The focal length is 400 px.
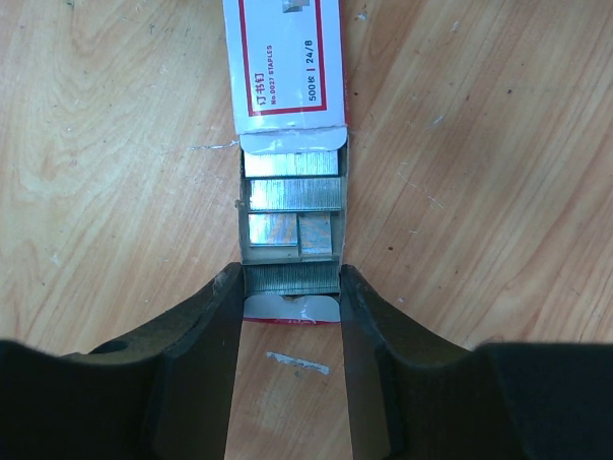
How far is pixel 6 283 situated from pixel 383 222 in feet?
0.51

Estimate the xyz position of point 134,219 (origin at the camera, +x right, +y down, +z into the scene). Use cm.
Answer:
(-6.8, -0.4, 15.6)

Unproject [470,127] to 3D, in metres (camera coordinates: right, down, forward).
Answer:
(0.060, -0.037, 0.143)

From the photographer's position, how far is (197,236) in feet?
0.51

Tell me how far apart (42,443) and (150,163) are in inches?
4.97

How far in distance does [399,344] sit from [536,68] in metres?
0.12

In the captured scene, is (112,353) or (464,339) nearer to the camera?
(112,353)

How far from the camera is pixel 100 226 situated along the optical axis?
0.516ft

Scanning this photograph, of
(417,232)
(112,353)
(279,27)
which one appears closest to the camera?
(112,353)

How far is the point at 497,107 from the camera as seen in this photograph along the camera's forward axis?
0.462ft

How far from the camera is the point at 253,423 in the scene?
16.6cm

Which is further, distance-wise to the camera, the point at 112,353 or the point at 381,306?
the point at 381,306

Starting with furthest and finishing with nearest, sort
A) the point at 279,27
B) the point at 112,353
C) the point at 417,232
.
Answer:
the point at 417,232 → the point at 279,27 → the point at 112,353

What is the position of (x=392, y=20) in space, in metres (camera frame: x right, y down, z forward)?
(0.031, -0.075, 0.139)

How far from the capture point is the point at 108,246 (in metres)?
0.16

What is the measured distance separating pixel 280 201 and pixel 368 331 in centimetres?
7.2

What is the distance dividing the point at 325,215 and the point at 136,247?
0.251ft

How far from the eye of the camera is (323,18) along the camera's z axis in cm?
12.9

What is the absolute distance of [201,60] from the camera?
0.477 ft

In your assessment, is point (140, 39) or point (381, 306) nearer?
point (381, 306)

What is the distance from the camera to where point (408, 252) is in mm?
151

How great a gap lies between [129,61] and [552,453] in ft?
0.54

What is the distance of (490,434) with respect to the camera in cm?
3.3
